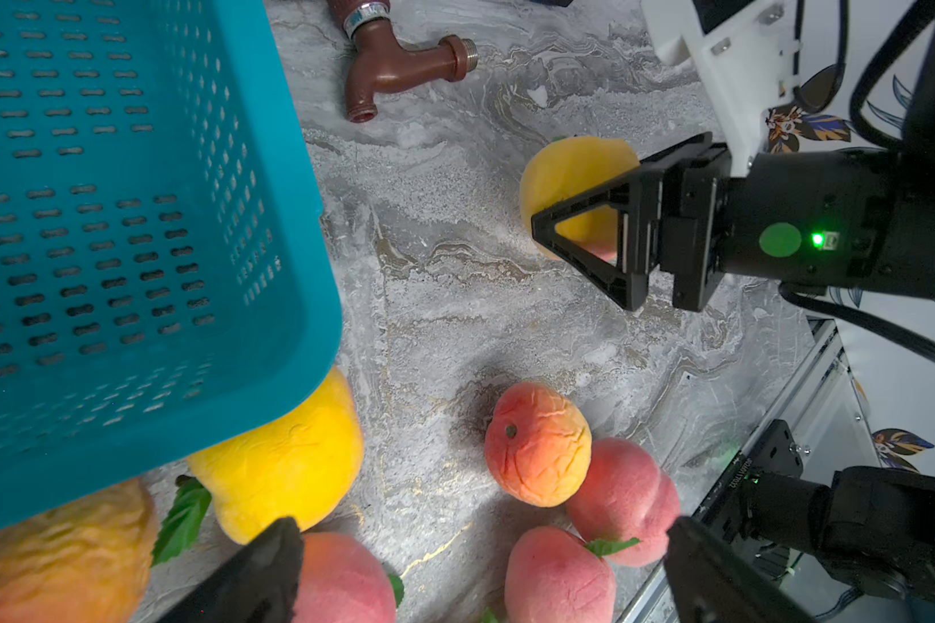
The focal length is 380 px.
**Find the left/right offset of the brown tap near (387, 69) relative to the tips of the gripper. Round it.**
It comes to 6 centimeters to the left.

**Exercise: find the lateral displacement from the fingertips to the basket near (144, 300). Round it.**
It comes to 17 centimeters to the left.

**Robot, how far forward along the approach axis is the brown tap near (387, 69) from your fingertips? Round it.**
Around 23 centimeters to go.

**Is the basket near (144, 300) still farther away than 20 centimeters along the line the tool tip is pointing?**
no

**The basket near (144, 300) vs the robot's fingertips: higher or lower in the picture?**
The basket near (144, 300) is higher in the picture.

